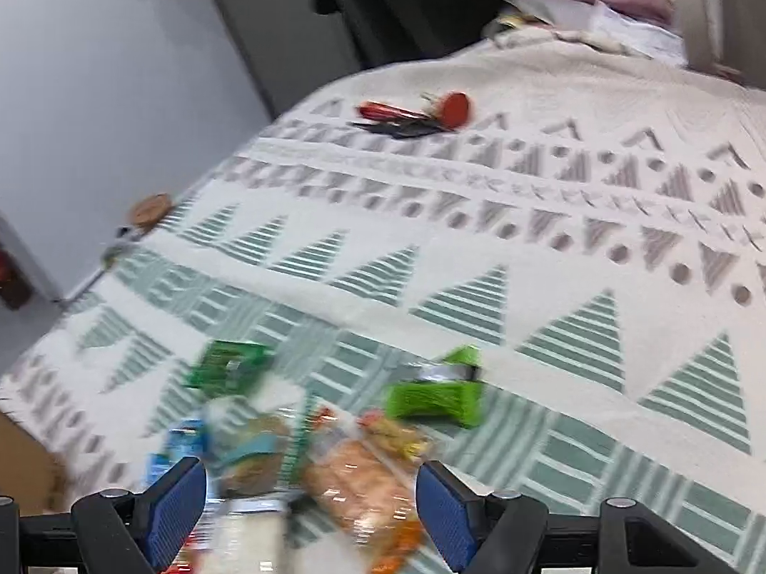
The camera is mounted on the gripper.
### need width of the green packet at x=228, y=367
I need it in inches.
1.8 inches

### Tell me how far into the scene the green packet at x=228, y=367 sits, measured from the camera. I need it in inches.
14.9 inches

